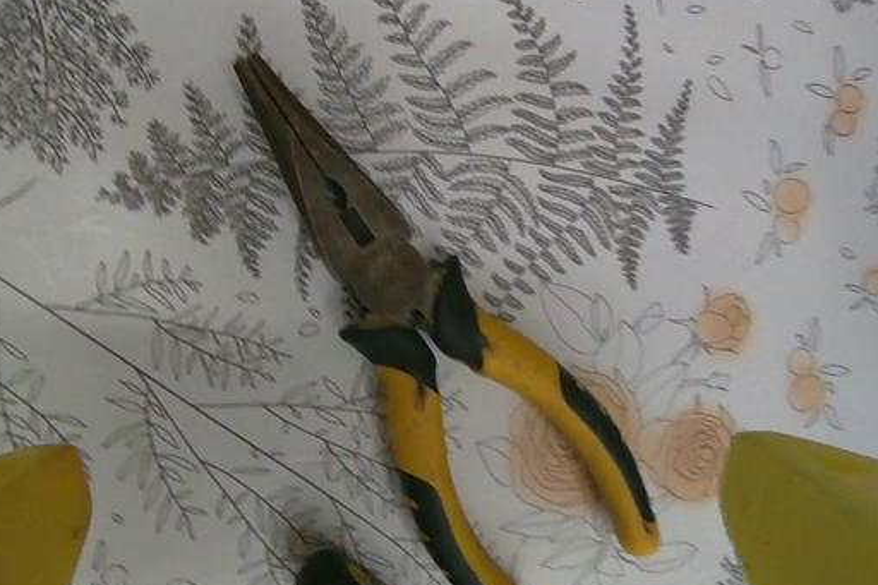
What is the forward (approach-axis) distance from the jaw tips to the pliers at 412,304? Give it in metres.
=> 0.065
